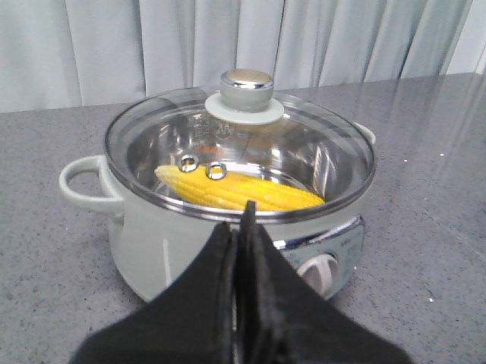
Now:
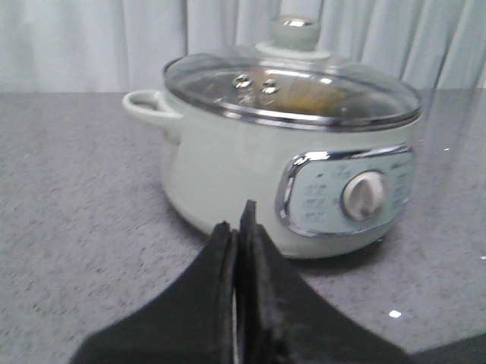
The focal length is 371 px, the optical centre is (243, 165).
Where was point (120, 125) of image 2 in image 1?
[69, 156]
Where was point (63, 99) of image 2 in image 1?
[6, 123]
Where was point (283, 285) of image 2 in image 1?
on the gripper
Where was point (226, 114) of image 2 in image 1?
[169, 207]
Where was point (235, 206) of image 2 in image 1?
hidden
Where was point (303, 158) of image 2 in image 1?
hidden
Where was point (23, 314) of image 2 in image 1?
out of view
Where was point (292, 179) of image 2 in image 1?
hidden
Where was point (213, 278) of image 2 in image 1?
on the gripper
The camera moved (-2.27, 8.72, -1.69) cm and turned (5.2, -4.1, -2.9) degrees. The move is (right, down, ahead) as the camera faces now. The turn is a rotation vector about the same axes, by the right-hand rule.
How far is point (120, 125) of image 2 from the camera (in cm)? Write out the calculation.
Same point in image 1: (69, 156)
Lens distortion: small
With the camera's turn undone = (69, 156) rotated by (-5.2, 4.1, 2.9) degrees = (100, 182)
Shift in y = 182 - 125 = 57 px
Pixels from centre = 182 - 165 = 17 px
Depth = (focal length × move down - pixels from centre × move ahead) / shift = (371 × 8.72 - 17 × (-1.69)) / 57 = (3235.12 - (-28.73)) / 57 = 3263.85 / 57 = 57.3 cm
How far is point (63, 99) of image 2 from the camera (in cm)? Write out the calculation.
Same point in image 1: (6, 123)
Lens distortion: small
With the camera's turn undone = (6, 123) rotated by (-5.2, 4.1, 2.9) degrees = (45, 147)
Shift in y = 147 - 99 = 48 px
Pixels from centre = 147 - 165 = -18 px
Depth = (focal length × move down - pixels from centre × move ahead) / shift = (371 × 8.72 - (-18) × (-1.69)) / 48 = (3235.12 - 30.42) / 48 = 3204.7 / 48 = 66.8 cm
